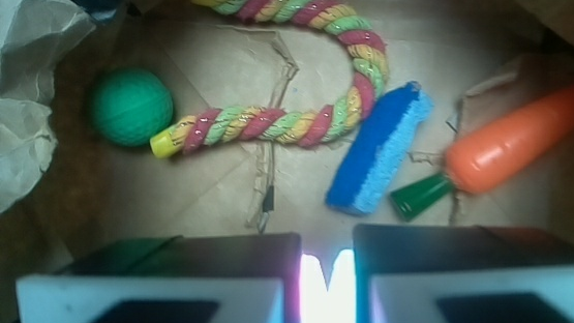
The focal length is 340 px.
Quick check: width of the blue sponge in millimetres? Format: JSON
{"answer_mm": 26}
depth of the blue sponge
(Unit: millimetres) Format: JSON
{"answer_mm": 169}
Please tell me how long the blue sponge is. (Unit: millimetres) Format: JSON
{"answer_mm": 74}
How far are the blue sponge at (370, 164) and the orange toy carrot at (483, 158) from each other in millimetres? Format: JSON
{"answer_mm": 56}
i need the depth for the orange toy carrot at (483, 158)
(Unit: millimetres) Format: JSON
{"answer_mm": 166}
